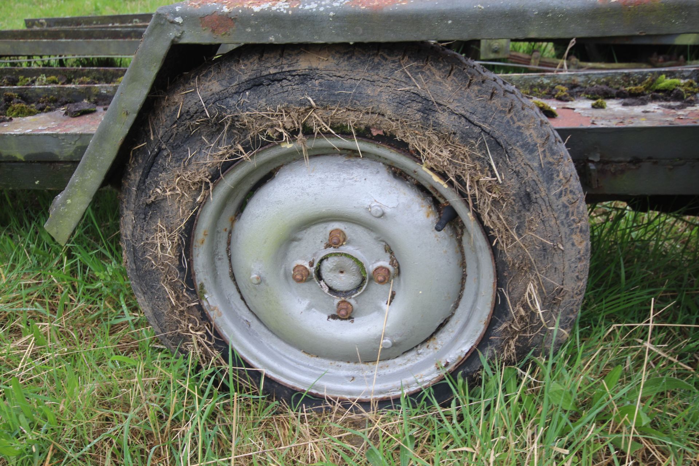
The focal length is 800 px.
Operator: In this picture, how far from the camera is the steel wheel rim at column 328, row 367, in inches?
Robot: 40.7
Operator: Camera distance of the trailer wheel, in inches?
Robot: 37.7
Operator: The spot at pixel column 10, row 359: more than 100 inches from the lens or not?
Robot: no
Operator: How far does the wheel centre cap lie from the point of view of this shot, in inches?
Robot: 38.6
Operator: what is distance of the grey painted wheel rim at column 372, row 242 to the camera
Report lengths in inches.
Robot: 38.0
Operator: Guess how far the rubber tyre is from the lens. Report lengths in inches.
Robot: 34.1
